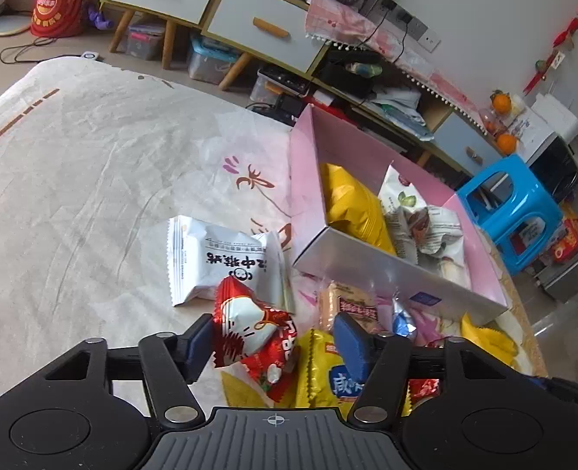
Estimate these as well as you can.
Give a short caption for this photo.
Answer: Gripper over snack packets on a table
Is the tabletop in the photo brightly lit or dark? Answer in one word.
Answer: Bright
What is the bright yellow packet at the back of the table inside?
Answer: A pink and white box
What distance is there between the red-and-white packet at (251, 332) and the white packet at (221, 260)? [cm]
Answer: Somewhere around 7 cm.
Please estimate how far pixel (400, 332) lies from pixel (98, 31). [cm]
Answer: I'd say 136 cm.
